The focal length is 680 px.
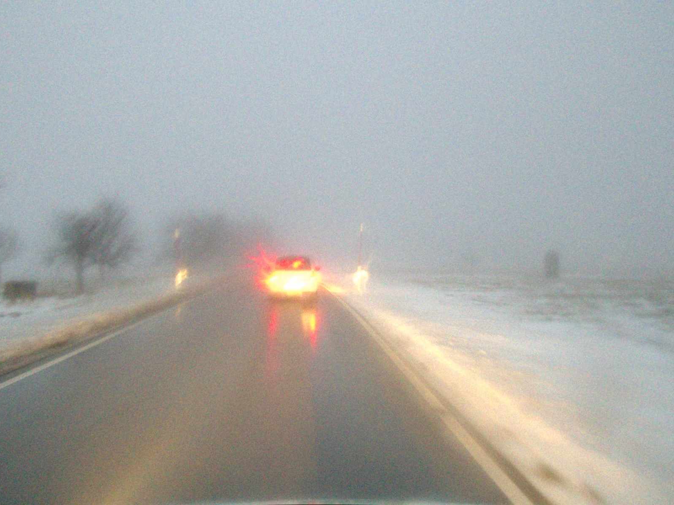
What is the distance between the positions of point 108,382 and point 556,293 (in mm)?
23118

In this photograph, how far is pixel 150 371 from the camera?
27.6 ft

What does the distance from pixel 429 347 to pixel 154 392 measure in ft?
16.3

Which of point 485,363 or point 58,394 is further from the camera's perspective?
point 485,363

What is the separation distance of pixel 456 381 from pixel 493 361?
1.44 metres

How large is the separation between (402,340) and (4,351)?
6.41m

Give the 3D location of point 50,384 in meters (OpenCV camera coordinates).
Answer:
(-3.18, 1.40, 7.47)

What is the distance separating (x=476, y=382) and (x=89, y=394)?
4376 mm

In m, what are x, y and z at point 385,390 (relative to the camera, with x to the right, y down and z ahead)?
(0.53, 1.44, 7.48)

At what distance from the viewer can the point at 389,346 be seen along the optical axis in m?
10.8

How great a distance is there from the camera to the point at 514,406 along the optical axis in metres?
6.89

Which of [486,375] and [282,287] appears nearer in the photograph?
[486,375]

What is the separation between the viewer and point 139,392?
7.10m

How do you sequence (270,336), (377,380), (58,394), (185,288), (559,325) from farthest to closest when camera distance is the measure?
(185,288), (559,325), (270,336), (377,380), (58,394)

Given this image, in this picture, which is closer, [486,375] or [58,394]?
[58,394]

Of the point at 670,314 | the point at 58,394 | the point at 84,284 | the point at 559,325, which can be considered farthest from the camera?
the point at 84,284

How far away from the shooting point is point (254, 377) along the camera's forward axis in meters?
8.16

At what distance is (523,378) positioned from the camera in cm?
815

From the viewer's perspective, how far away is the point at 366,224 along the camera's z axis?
84.6 feet

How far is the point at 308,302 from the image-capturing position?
21617mm

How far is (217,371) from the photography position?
855 centimetres

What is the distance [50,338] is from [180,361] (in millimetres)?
2884

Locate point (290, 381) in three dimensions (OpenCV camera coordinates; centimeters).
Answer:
(-55, 143, 789)
